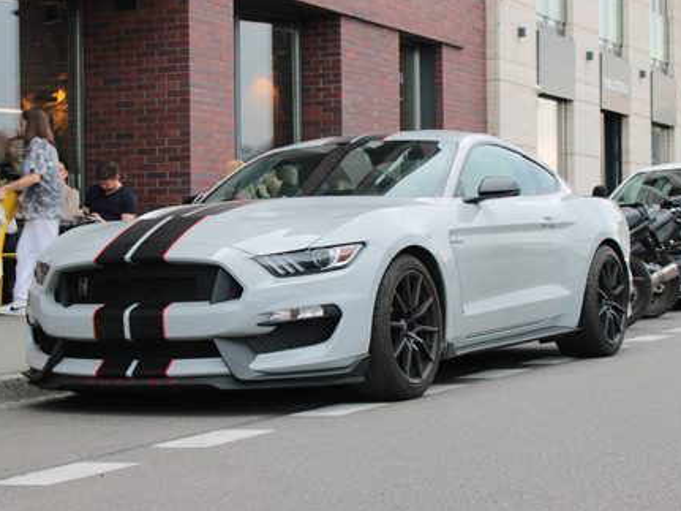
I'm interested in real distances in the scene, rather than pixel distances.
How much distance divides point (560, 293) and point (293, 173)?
2.00 meters

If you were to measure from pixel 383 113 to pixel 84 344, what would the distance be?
1115cm

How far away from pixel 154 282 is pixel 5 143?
745cm

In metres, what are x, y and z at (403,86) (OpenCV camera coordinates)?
(0.96, -2.57, 18.62)

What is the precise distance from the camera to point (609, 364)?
831 centimetres

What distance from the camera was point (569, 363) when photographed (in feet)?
27.9

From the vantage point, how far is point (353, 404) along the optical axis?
253 inches

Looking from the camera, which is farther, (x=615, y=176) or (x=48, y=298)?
(x=615, y=176)

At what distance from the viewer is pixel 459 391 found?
6.98m

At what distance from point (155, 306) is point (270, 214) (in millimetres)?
866

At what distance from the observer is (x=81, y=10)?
44.9 feet

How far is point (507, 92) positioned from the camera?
20.6 metres

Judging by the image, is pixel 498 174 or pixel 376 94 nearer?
pixel 498 174

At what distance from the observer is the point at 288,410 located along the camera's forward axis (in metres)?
6.31

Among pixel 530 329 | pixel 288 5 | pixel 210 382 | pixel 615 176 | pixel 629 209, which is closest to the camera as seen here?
pixel 210 382

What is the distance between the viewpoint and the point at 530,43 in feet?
70.5

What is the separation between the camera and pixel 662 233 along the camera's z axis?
1215 centimetres

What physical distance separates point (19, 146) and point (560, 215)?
22.8ft

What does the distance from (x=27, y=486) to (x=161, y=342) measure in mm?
1543

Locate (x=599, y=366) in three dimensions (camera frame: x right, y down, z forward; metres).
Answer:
(1.74, 0.74, 8.23)

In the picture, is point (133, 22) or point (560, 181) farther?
point (133, 22)

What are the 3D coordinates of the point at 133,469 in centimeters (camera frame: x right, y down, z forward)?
(-82, 85, 485)

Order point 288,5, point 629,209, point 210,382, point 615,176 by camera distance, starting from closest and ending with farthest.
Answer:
point 210,382
point 629,209
point 288,5
point 615,176
